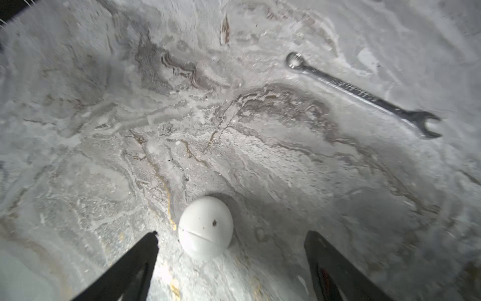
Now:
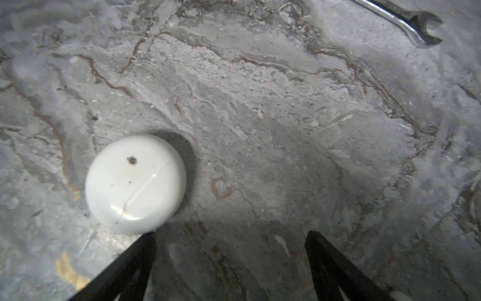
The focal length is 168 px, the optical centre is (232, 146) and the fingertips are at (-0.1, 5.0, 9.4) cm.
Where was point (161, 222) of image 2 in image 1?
[221, 251]
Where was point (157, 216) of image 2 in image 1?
[218, 248]
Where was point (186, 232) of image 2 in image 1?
[237, 262]
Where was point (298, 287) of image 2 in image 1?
out of view
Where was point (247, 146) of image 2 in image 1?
[280, 207]
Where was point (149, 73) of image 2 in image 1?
[219, 152]
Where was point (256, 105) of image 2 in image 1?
[287, 178]
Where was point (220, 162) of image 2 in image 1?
[261, 216]
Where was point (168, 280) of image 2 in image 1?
[224, 294]
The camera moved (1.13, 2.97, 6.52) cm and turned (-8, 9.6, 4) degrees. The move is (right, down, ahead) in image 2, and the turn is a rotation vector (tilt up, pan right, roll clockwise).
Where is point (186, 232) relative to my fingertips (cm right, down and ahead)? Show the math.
Match in image 1: (237, 262)
Lens distortion: small
Without the rotation = (237, 262) rotated by (8, -9.6, -4) degrees = (216, 231)
Parallax in x = 216 - 186 = 30 px
Pixels from centre = 216 - 232 = -16 px
Depth = (focal length * move right - pixels from centre * move ahead) / parallax = (168 * 1.13 - (-16) * 6.52) / 30 = (189.84 - (-104.32)) / 30 = 294.16 / 30 = 9.8 cm
Right of the camera ~ -2.6 cm
Down from the camera ~ 4.7 cm
Offset = (right, down, depth) - fingertips = (-2.6, 4.7, 9.8) - (-0.1, 5.0, 9.4) = (-2.5, -0.3, 0.4) cm
Between the fingers? maybe
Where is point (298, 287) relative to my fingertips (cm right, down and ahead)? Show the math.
Match in image 1: out of view, so can't triangulate
Estimated depth ~ 10.2 cm
Right of the camera ~ 4.0 cm
Down from the camera ~ 8.1 cm
Offset = (right, down, depth) - fingertips = (4.0, 8.1, 10.2) - (-0.1, 5.0, 9.4) = (4.1, 3.1, 0.8) cm
Between the fingers? no
